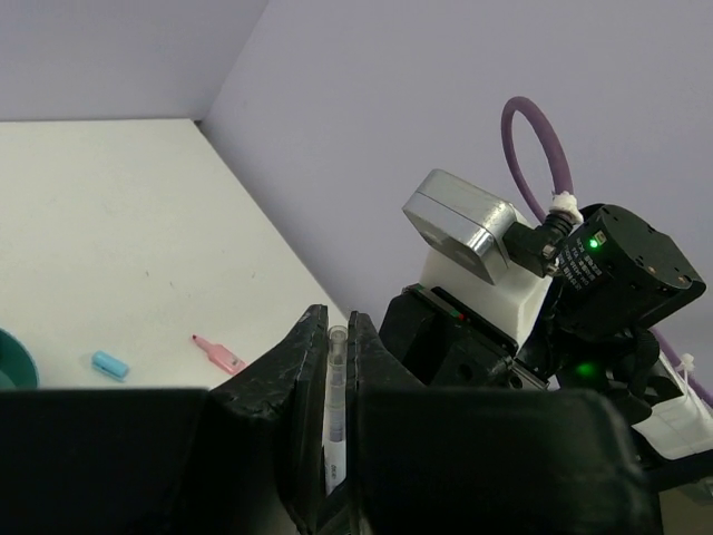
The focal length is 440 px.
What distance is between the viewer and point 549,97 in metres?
0.61

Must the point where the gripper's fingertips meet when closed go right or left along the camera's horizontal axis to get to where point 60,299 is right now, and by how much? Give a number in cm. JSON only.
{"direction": "left", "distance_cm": 35.7}

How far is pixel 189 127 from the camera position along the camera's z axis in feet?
2.87

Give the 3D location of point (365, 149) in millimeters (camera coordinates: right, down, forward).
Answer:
(17, -214, 772)

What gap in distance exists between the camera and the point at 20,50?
0.56 meters

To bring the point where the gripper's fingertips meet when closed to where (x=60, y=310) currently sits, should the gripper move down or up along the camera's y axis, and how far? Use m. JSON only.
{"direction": "down", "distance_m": 0.030}

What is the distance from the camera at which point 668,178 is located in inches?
22.59

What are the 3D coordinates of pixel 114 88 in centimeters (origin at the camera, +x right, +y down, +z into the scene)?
(-39.6, -29.8, 70.7)

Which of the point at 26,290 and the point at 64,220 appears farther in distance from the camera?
the point at 64,220

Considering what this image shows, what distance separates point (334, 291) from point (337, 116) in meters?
0.34

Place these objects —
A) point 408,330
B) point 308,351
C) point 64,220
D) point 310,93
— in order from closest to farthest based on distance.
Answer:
point 308,351
point 408,330
point 64,220
point 310,93

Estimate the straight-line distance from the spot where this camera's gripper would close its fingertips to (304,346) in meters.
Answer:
0.04

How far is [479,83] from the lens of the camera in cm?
65.2

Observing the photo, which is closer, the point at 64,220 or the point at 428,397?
the point at 428,397

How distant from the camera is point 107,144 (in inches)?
28.15

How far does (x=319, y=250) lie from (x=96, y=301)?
425mm

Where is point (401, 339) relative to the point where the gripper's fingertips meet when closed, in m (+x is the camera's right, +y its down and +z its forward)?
(0.028, 0.016, 0.060)

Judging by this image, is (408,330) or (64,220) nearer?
(408,330)

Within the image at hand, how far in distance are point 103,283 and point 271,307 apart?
257 millimetres

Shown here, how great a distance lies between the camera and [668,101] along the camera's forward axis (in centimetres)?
54.9

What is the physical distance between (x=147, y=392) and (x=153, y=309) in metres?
0.63

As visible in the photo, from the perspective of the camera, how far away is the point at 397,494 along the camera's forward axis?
2.9 cm

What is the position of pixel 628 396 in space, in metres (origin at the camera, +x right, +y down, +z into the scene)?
(0.167, 0.076, 0.265)

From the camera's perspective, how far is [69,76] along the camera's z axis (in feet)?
2.08

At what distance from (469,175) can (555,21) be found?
0.767 feet

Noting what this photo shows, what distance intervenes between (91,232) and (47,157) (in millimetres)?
138

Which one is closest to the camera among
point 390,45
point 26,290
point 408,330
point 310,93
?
point 408,330
